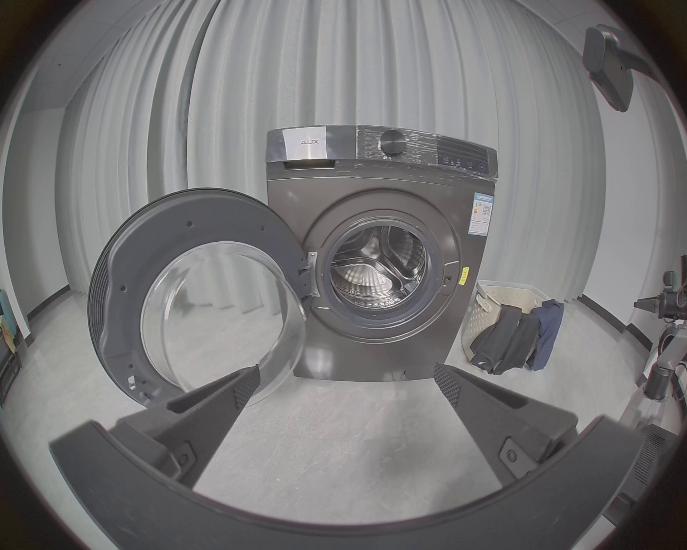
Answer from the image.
Prompt: Which of these two is further from the camera: the open door at (194, 286), pixel (291, 432)?
Response: Pixel (291, 432)

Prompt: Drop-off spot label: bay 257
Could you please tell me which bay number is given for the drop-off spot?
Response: The drop-off spot is bay 257.

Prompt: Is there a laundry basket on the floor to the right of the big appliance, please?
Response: Yes, a light-coloured basket is on the floor to the right of the appliance.

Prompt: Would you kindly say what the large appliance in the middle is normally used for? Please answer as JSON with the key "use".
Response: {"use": "washing clothes"}

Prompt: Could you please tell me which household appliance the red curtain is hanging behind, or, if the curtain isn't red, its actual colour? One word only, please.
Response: Grey

Prompt: From where this photo was taken, how far away is pixel (203, 302), in centimetres? A rough figure will do. Spell it out.
Response: Twenty-five centimetres

Prompt: How much larger is the depth of pixel (395, 267) than that of pixel (249, 309), in centimetres? A rough figure will do. Spell it out.
Response: Forty-five centimetres

